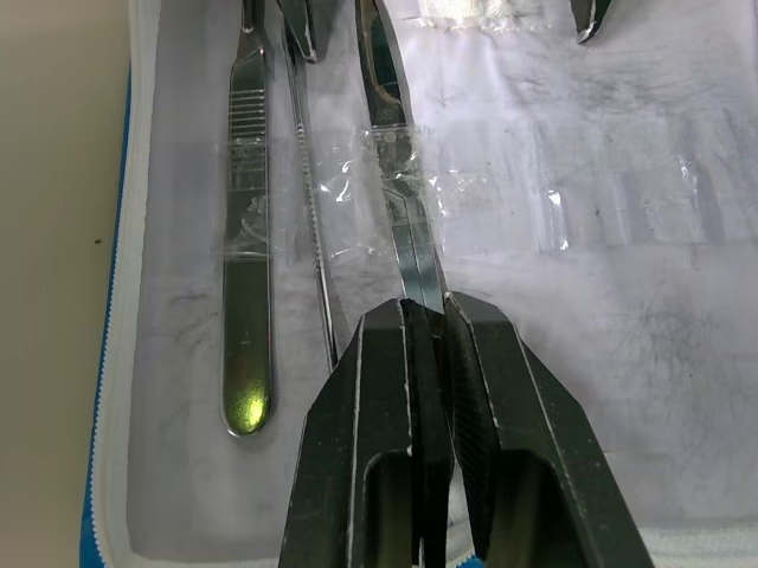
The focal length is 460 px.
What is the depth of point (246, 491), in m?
0.09
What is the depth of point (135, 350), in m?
0.10
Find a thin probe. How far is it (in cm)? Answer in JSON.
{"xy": [312, 225], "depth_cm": 10.6}
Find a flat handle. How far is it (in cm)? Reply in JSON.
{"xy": [246, 321], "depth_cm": 10.1}
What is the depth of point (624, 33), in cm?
11.8
